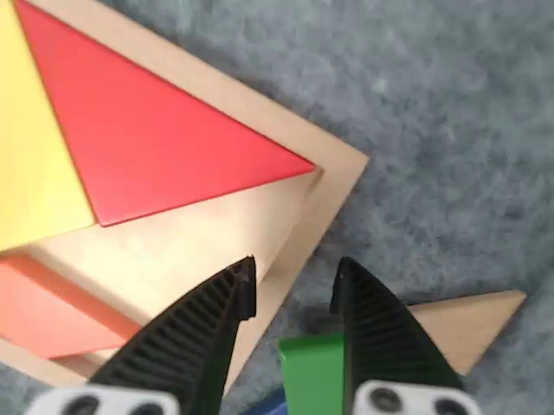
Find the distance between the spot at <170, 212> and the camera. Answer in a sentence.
The depth of the spot at <170, 212> is 13.1 centimeters.

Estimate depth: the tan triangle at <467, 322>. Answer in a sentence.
The estimated depth of the tan triangle at <467, 322> from the camera is 13.6 centimeters.

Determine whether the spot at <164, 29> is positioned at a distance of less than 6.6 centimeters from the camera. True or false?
False

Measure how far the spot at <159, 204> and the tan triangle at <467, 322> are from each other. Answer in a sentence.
The actual distance between the spot at <159, 204> and the tan triangle at <467, 322> is close to 11.2 centimeters.

